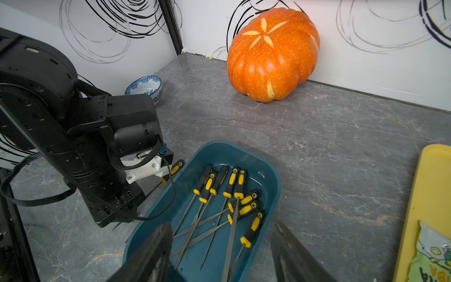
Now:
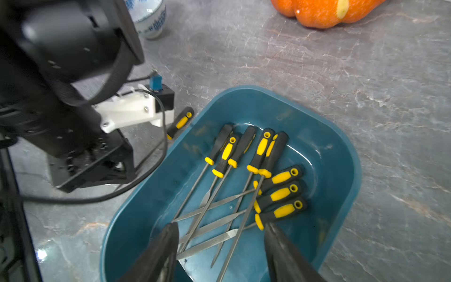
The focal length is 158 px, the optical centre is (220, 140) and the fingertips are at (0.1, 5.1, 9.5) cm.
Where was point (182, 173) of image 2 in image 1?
[177, 203]
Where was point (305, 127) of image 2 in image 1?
[257, 164]
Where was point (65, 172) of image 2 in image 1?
[102, 212]
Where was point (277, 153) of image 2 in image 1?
[242, 182]
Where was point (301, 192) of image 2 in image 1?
[259, 207]
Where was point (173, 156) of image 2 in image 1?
[170, 191]
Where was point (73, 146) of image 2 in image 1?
[109, 193]
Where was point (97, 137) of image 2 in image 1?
[123, 187]
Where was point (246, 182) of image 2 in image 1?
[223, 204]
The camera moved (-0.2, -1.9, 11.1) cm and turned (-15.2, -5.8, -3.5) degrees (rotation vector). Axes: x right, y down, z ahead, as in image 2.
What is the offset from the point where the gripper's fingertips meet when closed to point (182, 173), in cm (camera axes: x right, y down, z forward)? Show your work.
Same point in image 1: (177, 203)
Lens distortion: small, but non-square pixels can throw off triangulation
Depth ≈ 21.1 cm
Right of the camera ≈ -5.2 cm
Down from the camera ≈ 4.1 cm
From the fingertips = (right, down, depth) - fingertips = (-5.2, 4.1, 21.1) - (0.1, 5.1, 9.5) = (-5.3, -1.0, 11.6) cm
Would closing now pinch that exact spot? no
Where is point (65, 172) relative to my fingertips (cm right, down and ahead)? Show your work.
Same point in image 1: (102, 212)
Lens distortion: small
Corrected for the turn = (102, 212) rotated by (15.2, 5.8, 3.5) degrees = (130, 157)
Shift in x = 130 - 65 = 65 px
Pixels from centre = 130 - 220 = -90 px
Depth = (focal length * move right - pixels from centre * move ahead) / shift = (158 * (-0.2) - (-90) * 11.1) / 65 = (-31.6 - (-999)) / 65 = 967.4 / 65 = 14.9 cm
Right of the camera ≈ -14.8 cm
Down from the camera ≈ 2.8 cm
From the fingertips = (right, down, depth) - fingertips = (-14.8, 2.8, 14.9) - (0.1, 5.1, 9.5) = (-14.9, -2.3, 5.4) cm
Would closing now pinch that exact spot? no
